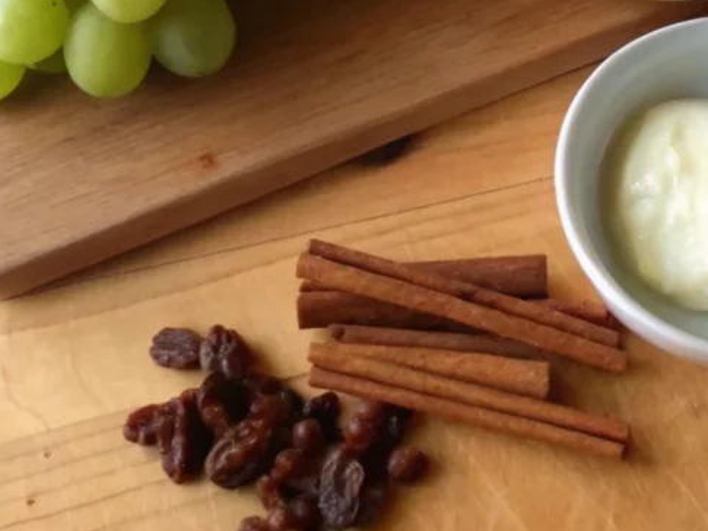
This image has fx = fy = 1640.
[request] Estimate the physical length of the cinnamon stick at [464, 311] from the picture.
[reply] ~8.0 centimetres
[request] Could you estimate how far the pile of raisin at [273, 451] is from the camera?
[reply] ~37.2 centimetres
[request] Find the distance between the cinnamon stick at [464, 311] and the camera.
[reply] ~38.6 centimetres
